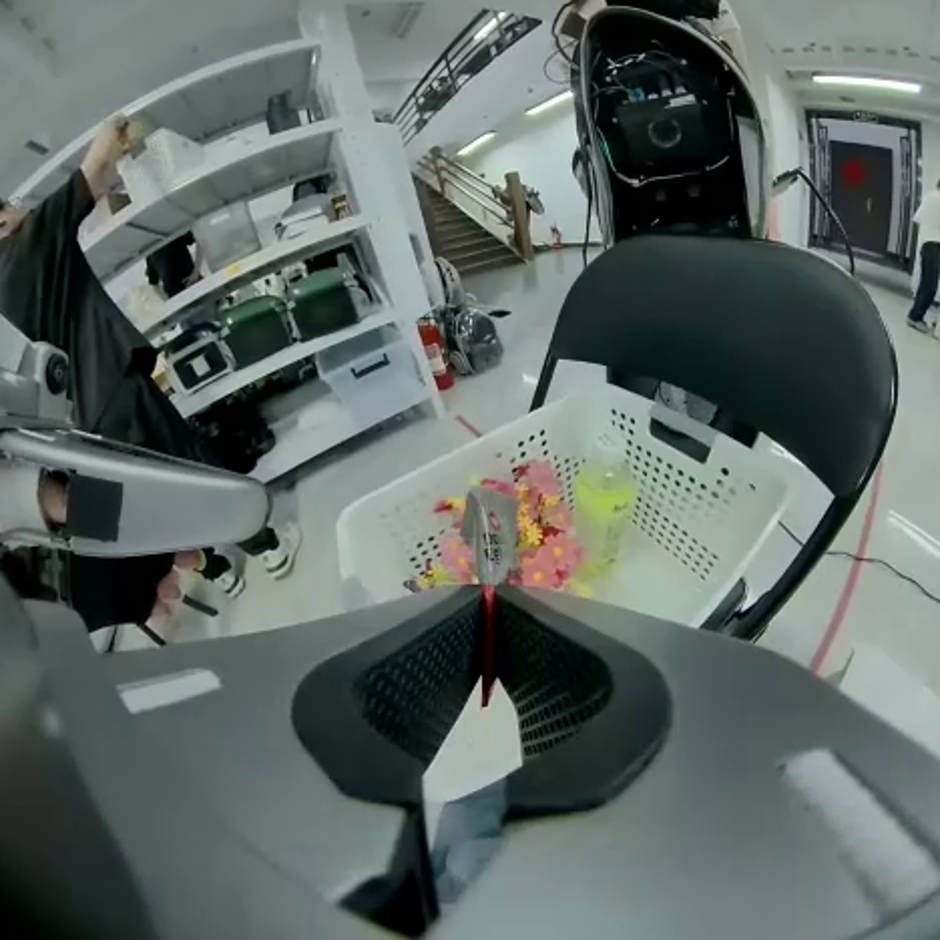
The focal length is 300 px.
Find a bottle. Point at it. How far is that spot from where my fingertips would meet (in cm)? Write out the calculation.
Where the fingertips would meet: pixel (470, 580), depth ≈ 10.7 cm
Bottle: pixel (603, 485), depth ≈ 28.2 cm
Ahead = object depth - fingertip depth = 28.2 - 10.7 = 17.5 cm
Right of the fingertips ≈ 11.7 cm
Down from the fingertips ≈ -0.7 cm
Distance = √(ahead² + right² + down²) = √(17.5² + 11.7² + (-0.7)²) = 21.1 cm
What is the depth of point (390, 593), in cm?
25.9
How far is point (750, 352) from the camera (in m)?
0.236
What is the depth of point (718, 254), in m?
0.245
